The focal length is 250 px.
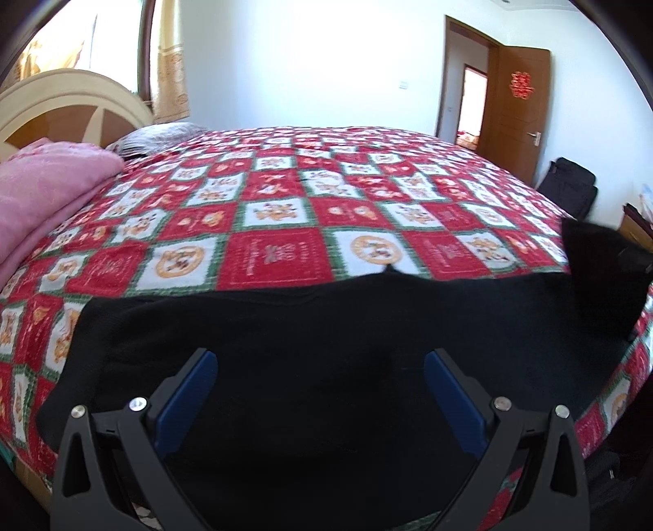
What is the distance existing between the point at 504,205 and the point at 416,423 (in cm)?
55.3

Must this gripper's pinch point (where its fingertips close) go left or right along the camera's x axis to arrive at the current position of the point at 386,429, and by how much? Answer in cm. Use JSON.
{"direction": "right", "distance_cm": 3.5}

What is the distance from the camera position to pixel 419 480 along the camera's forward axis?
9.0 centimetres

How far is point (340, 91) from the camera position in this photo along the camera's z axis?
71.60 inches

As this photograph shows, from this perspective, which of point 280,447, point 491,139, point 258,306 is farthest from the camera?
point 491,139

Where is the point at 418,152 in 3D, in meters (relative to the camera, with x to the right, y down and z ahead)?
(0.352, -0.449, 0.755)

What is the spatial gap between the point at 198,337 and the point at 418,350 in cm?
13.2

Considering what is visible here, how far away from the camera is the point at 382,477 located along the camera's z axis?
0.09 m

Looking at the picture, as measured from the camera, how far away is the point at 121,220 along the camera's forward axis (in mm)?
289

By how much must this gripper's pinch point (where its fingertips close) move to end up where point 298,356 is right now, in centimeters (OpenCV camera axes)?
(-1.1, 0.9, 0.5)

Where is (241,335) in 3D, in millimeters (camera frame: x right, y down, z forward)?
(-46, 34, 142)

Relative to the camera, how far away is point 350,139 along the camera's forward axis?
854mm

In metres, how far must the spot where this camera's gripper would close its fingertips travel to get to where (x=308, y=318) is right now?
0.03

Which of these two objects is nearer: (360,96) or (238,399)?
(238,399)

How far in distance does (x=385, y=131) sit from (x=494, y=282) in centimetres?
136.8

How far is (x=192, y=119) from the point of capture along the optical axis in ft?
5.74

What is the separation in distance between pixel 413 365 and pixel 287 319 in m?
0.08

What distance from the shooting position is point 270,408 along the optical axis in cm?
11.4

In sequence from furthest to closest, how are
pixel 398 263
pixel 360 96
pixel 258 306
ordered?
pixel 360 96
pixel 398 263
pixel 258 306

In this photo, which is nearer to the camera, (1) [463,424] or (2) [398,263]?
(1) [463,424]

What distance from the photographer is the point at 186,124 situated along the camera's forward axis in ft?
3.36

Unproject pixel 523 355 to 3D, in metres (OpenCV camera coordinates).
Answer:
(0.158, 0.059, 0.138)

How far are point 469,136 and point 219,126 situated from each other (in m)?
4.22

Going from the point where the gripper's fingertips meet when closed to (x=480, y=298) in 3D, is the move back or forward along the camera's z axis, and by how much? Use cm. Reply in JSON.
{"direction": "forward", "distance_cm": 3.4}

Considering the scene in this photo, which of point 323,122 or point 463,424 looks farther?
point 323,122

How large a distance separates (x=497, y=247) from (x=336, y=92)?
2.27 metres

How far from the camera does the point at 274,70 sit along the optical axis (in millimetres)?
1610
